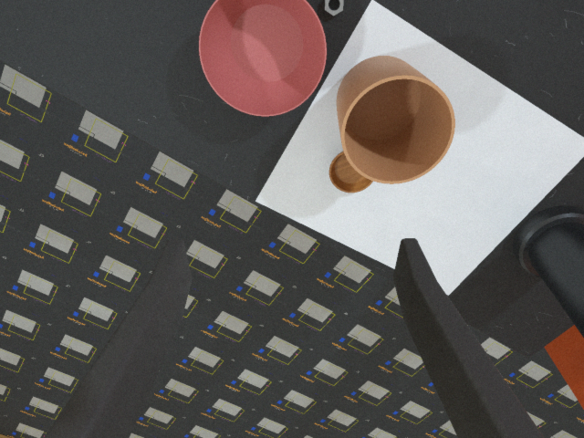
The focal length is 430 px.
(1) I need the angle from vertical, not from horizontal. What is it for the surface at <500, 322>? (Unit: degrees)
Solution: ~90 degrees
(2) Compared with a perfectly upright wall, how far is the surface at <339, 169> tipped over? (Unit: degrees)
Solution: ~88 degrees
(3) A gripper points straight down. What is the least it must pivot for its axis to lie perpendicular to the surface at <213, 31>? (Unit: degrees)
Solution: ~68 degrees
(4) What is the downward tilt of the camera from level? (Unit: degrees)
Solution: ~59 degrees
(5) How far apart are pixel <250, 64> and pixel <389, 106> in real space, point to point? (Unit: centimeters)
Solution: ~14 cm
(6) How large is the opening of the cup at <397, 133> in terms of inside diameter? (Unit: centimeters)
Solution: ~8 cm
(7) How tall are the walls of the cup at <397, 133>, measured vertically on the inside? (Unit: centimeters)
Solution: ~9 cm
